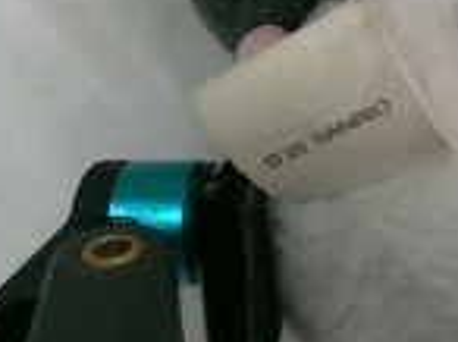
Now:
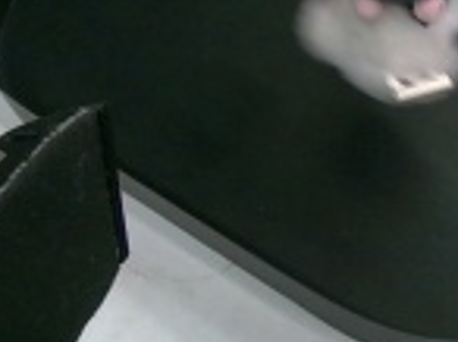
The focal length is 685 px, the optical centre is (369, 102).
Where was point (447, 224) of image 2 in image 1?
out of view
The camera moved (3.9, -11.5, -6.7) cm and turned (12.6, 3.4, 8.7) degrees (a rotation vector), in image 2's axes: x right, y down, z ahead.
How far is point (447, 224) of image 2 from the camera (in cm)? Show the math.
In image 1: out of view, so can't triangulate
Depth by eye: about 25.5 cm
